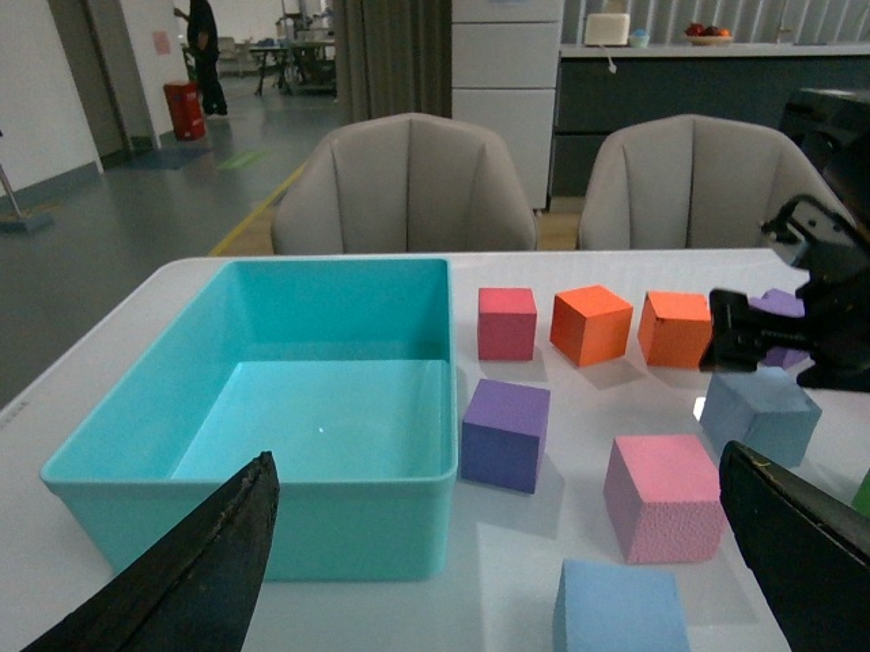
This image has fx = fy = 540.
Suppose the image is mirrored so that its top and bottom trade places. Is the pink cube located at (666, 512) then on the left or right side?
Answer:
right
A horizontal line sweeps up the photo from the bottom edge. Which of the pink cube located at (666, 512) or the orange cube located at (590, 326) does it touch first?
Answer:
the pink cube
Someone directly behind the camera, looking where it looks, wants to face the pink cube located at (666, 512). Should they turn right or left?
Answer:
right
